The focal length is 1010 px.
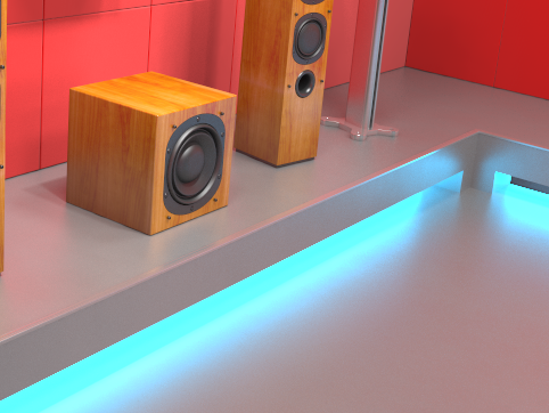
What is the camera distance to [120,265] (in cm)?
270

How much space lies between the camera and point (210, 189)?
305cm

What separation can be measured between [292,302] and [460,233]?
3.11 ft

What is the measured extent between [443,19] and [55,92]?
2.45m

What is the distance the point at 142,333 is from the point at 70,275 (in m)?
0.36

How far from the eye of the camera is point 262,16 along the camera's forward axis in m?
3.45

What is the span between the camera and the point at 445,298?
3279 mm

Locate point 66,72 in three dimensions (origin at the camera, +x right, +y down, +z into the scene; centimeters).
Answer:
(-68, -44, 329)

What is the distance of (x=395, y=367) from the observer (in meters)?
2.84

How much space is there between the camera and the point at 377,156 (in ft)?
12.4

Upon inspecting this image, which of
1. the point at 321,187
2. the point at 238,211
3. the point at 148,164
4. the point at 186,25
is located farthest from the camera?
the point at 186,25

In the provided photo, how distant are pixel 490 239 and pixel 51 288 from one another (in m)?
1.85

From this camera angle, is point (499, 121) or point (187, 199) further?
point (499, 121)

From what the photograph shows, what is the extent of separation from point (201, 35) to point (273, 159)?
2.01ft

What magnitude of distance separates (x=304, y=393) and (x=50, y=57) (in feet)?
4.46

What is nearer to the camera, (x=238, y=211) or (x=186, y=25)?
(x=238, y=211)

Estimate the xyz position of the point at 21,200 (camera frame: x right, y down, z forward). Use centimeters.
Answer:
(-77, -2, 306)

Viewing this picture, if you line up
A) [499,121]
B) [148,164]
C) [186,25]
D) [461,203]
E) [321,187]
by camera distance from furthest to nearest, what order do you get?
[499,121]
[461,203]
[186,25]
[321,187]
[148,164]

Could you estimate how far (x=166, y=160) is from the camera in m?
2.86

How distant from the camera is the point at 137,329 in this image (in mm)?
2674

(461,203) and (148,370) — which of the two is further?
(461,203)

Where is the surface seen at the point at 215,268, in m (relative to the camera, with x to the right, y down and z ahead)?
(-0.17, 0.18, 2.90)

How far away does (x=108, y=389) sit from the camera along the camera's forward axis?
102 inches
